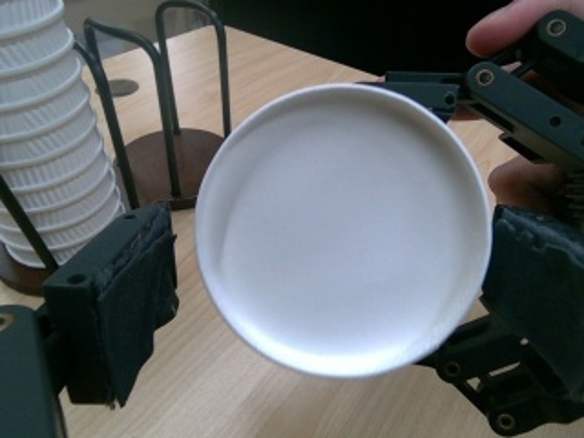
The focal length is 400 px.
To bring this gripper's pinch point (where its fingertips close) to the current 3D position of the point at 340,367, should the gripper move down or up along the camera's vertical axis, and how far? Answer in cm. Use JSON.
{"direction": "down", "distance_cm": 1.9}

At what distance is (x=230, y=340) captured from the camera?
0.773 feet

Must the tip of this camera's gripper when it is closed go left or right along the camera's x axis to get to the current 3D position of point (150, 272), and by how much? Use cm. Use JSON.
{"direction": "left", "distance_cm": 4.1}

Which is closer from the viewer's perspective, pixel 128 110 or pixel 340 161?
pixel 340 161

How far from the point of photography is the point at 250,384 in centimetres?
21.7

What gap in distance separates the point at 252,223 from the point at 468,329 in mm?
83

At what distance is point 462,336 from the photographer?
121 mm

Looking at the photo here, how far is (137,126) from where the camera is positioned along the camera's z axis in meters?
0.40

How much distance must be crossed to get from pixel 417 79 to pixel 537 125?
1.37 inches

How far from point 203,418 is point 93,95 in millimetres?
388

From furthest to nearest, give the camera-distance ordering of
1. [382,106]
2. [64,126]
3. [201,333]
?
1. [201,333]
2. [64,126]
3. [382,106]

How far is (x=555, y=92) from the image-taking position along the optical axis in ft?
0.38

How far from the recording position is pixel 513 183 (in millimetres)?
168

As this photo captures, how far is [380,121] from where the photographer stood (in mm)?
72

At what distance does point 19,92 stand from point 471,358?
21.6 centimetres

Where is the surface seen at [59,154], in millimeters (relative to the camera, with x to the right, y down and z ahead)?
(-124, -35, 210)

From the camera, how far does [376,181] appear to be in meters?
0.07

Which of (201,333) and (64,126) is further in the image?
(201,333)

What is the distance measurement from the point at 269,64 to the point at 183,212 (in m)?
0.31

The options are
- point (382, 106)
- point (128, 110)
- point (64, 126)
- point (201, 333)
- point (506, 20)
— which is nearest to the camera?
point (382, 106)

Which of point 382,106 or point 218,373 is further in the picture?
point 218,373

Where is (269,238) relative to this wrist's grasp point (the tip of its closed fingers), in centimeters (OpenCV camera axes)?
(-1.3, -0.4, -3.8)

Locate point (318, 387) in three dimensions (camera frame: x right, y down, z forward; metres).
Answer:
(0.014, 0.093, 0.217)

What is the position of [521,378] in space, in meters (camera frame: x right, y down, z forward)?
(0.066, 0.046, 0.114)

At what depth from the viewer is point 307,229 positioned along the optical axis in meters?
0.07

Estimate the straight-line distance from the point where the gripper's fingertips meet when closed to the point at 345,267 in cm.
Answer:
3.9
